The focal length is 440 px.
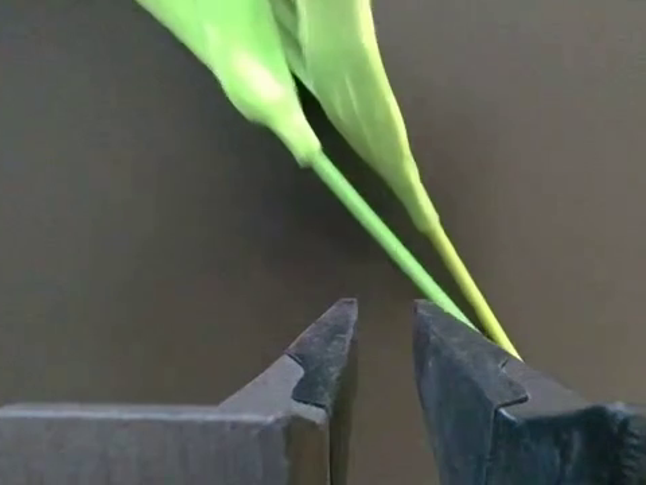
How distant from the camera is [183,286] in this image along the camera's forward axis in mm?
130

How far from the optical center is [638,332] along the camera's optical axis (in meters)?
0.154

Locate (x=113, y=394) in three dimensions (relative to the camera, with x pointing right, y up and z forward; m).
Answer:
(-0.065, -0.047, 0.139)

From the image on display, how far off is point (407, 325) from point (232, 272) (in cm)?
5.8

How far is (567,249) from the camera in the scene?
5.50 inches

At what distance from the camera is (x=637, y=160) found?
13.2 centimetres

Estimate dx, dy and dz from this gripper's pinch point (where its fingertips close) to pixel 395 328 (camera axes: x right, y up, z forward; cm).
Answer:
(0.7, -0.8, 3.3)

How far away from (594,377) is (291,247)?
12.6cm

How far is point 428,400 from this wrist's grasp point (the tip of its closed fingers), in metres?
0.025

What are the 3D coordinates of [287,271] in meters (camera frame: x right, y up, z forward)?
(-0.010, -0.009, 0.132)

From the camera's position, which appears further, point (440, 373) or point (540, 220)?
point (540, 220)

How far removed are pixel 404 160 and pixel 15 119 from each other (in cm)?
9.7

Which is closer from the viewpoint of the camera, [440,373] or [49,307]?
[440,373]

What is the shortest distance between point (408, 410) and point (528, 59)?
119 millimetres

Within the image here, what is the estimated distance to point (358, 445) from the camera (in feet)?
0.510

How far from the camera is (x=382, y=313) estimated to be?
0.139 metres

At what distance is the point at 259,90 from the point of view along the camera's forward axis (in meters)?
0.098

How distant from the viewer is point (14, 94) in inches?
4.35

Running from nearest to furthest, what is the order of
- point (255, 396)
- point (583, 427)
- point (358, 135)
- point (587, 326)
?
point (583, 427) < point (255, 396) < point (358, 135) < point (587, 326)

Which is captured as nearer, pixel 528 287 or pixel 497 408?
pixel 497 408

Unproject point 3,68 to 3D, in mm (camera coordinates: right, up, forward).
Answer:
(-76, 42, 108)

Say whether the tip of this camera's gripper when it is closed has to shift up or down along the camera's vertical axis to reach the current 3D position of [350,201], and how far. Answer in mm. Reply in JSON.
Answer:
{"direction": "up", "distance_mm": 31}

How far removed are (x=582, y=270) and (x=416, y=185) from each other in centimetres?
7.4

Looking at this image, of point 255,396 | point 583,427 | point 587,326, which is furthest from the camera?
point 587,326

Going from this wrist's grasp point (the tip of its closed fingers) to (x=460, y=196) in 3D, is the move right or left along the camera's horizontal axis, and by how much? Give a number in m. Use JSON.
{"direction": "right", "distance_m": 0.025}

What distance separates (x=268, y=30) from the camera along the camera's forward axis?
3.85 inches

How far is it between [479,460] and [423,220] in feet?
0.228
